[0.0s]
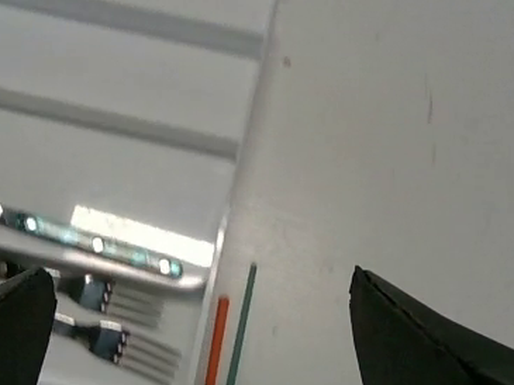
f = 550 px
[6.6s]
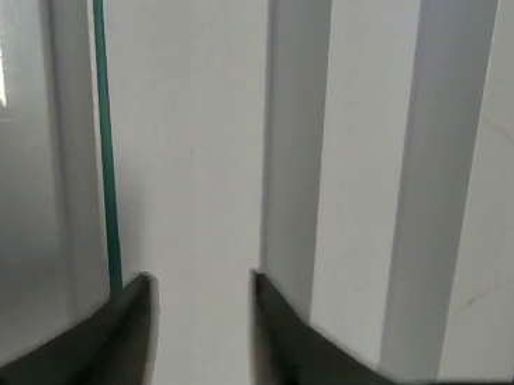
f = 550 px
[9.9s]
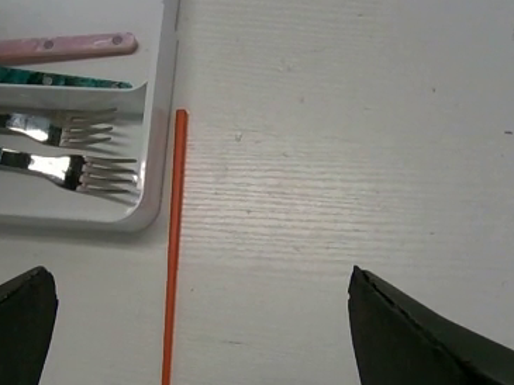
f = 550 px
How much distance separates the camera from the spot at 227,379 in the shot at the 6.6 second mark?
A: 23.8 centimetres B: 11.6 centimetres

A

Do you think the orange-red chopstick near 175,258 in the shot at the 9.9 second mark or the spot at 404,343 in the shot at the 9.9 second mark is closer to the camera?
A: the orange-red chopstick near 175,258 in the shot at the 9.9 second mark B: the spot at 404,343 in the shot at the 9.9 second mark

B

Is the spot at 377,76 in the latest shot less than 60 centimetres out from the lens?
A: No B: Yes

B

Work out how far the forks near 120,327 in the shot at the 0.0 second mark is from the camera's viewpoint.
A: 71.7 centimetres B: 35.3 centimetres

B

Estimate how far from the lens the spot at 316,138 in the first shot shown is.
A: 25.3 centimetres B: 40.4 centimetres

B

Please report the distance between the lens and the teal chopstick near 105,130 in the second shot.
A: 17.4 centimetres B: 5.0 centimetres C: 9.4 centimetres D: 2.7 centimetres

A

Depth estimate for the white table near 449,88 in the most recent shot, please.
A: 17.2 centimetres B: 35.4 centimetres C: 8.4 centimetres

B

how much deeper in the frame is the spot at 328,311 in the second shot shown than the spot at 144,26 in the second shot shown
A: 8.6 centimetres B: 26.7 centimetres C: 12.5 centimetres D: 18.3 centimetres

A

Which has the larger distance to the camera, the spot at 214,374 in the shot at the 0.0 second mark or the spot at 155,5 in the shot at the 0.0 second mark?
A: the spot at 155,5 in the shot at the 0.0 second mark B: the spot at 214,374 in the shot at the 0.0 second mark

A

